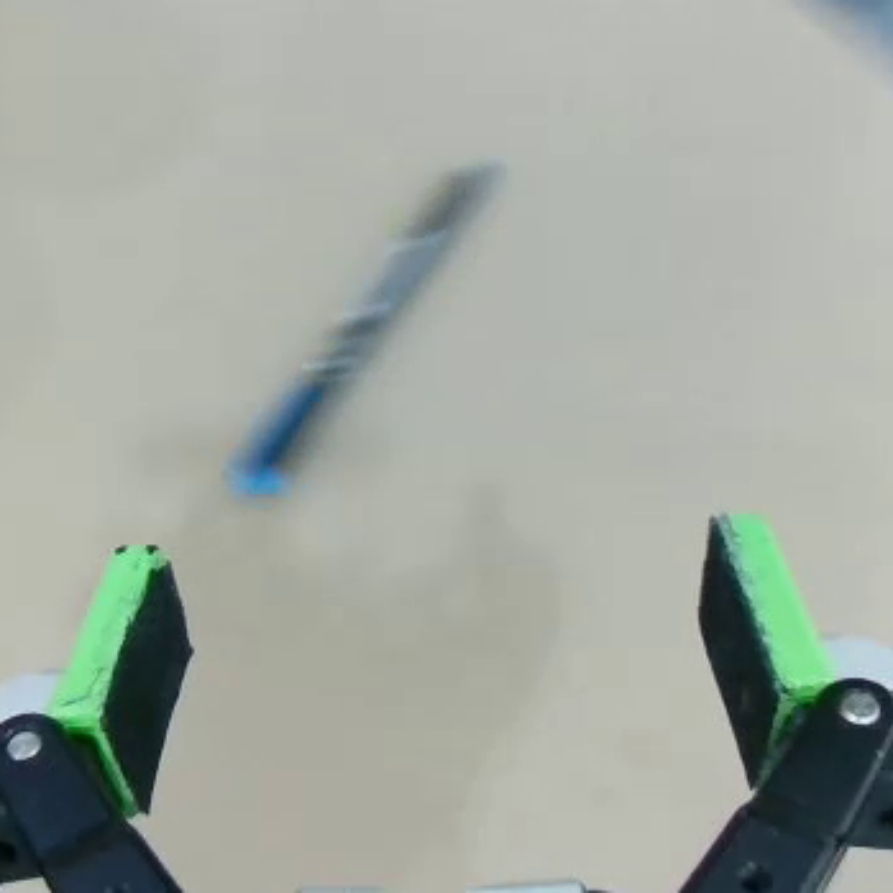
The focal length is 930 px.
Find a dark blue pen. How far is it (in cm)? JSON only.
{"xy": [257, 472], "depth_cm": 29.2}
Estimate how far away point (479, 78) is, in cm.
33.7
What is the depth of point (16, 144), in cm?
29.6
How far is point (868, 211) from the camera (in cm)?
37.1
